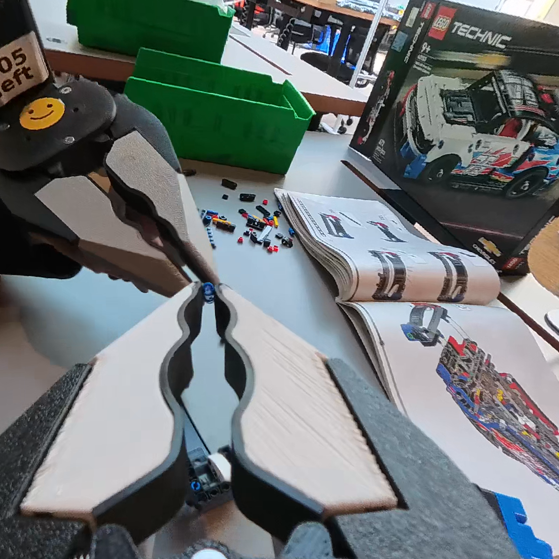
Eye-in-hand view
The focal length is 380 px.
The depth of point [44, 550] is 4.7 centimetres.
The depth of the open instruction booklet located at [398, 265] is 45.0 centimetres.
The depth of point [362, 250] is 47.4 centimetres.
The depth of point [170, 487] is 6.3 centimetres.
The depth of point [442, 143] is 71.8 centimetres.
